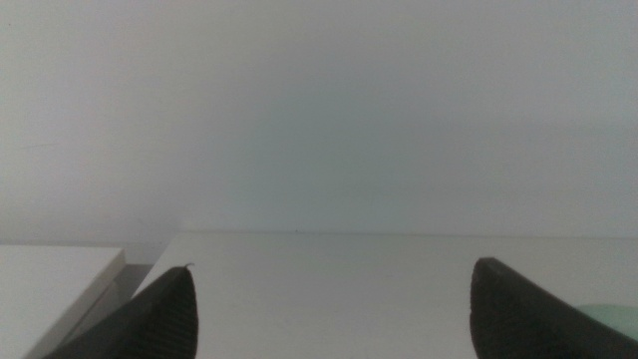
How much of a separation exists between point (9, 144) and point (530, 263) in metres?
0.717

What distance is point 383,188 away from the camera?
0.642 m

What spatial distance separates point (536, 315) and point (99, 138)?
0.642m

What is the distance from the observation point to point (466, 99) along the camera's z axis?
599 mm

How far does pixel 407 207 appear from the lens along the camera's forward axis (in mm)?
651

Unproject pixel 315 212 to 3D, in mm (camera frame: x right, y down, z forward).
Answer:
(-12, 45, 655)

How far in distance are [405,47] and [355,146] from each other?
143 millimetres

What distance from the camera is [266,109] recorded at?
23.80 inches

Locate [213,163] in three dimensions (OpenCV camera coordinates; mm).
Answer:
(-154, -26, 631)

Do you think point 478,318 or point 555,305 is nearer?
point 555,305

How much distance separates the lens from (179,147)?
623 millimetres

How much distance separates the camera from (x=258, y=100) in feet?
1.972

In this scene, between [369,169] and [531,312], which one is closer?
[531,312]

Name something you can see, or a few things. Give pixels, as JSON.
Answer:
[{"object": "green bowl", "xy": [609, 318]}]

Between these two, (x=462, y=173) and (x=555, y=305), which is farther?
(x=462, y=173)

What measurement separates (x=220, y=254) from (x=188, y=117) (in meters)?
0.190

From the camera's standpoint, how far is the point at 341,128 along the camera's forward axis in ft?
2.009

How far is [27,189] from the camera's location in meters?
0.644
